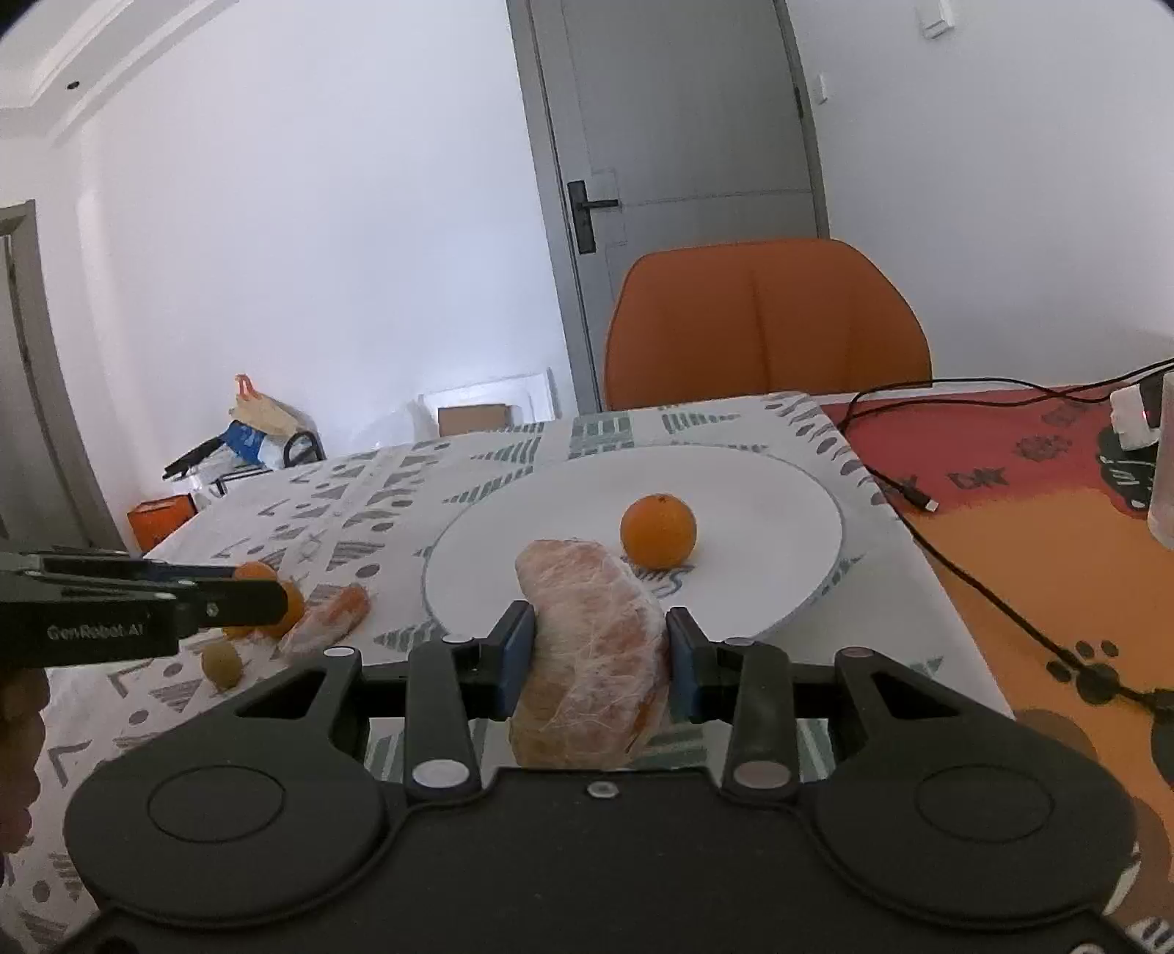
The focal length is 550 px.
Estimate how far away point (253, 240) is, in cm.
158.2
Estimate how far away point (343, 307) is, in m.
1.69
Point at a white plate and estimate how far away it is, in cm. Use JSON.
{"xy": [768, 525], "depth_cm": 27.9}
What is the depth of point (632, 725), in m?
0.11
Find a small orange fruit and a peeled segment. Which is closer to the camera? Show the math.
Small orange fruit: pixel (658, 528), depth ≈ 28.0 cm
Peeled segment: pixel (596, 684), depth ≈ 11.5 cm
Comparison: 11.5 < 28.0
Answer: peeled segment
